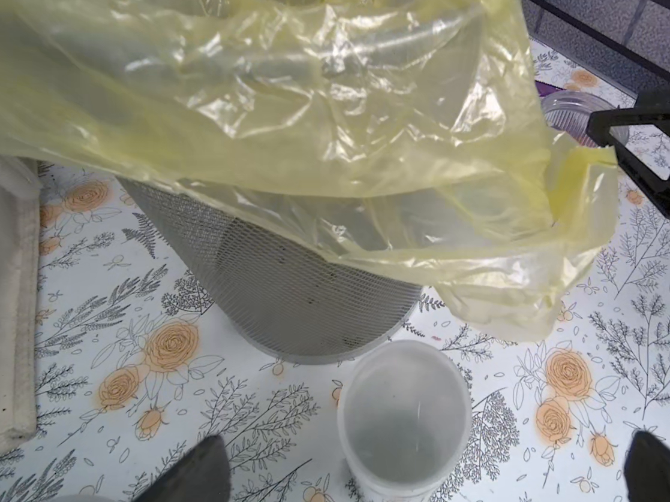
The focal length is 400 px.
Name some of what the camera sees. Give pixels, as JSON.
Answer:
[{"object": "grey mesh bucket", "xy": [278, 293]}, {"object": "slim clear jar", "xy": [405, 425]}]

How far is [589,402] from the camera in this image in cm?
30.0

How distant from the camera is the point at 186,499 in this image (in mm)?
90

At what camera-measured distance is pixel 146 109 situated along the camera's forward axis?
11.5 cm

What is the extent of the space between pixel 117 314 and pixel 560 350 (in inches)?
14.83

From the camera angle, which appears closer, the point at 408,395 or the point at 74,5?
the point at 74,5

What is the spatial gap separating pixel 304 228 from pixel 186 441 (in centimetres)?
24.6

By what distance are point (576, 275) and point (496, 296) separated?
3.0 centimetres

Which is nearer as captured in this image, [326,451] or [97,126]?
[97,126]

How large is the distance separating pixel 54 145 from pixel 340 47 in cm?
8.2

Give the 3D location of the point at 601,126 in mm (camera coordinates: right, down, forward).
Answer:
(173, -76, 229)

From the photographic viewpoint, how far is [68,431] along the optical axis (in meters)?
0.342

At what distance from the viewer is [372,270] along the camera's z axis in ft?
0.466

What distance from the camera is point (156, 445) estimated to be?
1.078 feet

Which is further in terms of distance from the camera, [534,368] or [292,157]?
[534,368]

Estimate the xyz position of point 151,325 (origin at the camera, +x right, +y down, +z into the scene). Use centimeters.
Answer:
(-14.5, 5.6, 38.1)

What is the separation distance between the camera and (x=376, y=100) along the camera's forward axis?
0.116 m

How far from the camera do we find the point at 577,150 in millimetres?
154
